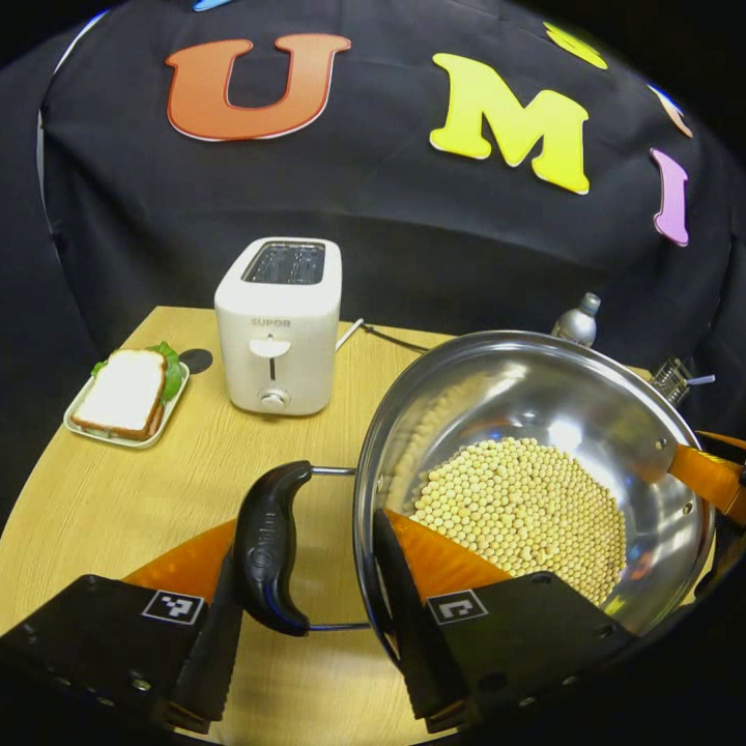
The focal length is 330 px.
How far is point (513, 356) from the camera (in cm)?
20.8
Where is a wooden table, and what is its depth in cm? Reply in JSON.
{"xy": [131, 508], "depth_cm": 25.8}
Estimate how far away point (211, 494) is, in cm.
28.5
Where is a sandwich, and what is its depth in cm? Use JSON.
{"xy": [125, 394], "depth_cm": 32.2}
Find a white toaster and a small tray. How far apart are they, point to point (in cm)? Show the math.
White toaster: at (278, 326), depth ≈ 28.2 cm
Small tray: at (78, 429), depth ≈ 30.7 cm
Difference in the image plane ≈ 27.6 cm
Depth difference = 30.7 - 28.2 = 2.5 cm
Total distance = √(difference in the image plane² + depth difference²) = √(27.6² + 2.5²) = 27.7 cm
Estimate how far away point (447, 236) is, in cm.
51.2
